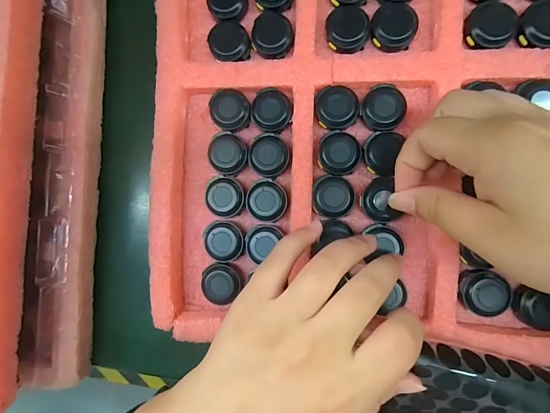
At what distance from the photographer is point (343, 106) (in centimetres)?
21.4

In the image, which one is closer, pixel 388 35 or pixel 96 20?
pixel 388 35

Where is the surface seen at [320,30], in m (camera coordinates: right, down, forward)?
(0.033, -0.128, 0.226)

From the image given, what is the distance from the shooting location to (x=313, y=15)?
217 mm

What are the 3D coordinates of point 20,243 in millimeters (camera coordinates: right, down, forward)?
(-174, 25, 211)

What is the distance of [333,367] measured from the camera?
140 millimetres

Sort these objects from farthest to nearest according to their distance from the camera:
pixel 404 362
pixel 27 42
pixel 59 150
1. pixel 59 150
2. pixel 27 42
3. pixel 404 362

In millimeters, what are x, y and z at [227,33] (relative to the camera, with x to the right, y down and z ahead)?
(-35, -127, 227)

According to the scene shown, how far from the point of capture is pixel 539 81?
19.7cm

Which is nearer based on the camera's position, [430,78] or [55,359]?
[430,78]

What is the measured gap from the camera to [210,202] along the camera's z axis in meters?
0.226

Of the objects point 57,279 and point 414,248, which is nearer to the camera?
point 414,248

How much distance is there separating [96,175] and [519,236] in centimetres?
27.9

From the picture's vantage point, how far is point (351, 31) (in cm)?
21.4

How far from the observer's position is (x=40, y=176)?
227 mm

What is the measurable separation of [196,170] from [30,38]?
0.445ft

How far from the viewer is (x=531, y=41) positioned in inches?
7.82

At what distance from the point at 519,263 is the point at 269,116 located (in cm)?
16.4

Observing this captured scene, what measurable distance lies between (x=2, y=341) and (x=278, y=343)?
0.625 feet

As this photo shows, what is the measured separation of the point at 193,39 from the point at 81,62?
0.088m

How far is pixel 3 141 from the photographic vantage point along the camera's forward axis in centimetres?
19.6

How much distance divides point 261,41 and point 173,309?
0.205m

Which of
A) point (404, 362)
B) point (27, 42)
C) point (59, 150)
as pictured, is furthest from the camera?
point (59, 150)
